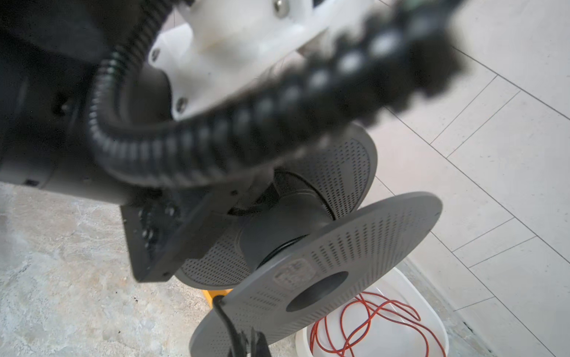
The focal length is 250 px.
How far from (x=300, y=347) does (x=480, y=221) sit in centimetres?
39.8

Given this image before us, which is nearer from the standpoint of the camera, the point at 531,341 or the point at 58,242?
the point at 58,242

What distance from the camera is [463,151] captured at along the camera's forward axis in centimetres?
50.3

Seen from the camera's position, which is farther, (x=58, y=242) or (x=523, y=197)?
(x=523, y=197)

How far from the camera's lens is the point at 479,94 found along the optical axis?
0.472m

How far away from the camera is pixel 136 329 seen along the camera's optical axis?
0.317 meters

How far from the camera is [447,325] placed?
52.2cm

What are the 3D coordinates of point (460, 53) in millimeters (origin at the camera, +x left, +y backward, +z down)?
(-279, -477, -186)

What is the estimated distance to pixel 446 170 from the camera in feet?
1.735

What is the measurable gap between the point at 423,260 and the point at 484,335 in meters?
0.167

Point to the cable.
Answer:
(228, 322)

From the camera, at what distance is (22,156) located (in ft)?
0.204

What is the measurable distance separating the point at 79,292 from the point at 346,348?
0.428 meters

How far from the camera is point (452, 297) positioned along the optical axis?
22.47 inches

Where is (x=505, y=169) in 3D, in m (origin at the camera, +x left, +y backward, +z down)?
(-0.353, -0.469, -0.009)

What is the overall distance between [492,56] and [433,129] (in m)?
0.121

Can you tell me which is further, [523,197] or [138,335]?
[523,197]

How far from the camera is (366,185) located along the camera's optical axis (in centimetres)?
24.4

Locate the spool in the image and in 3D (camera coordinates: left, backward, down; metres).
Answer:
(348, 251), at (-0.034, -0.142, 0.040)
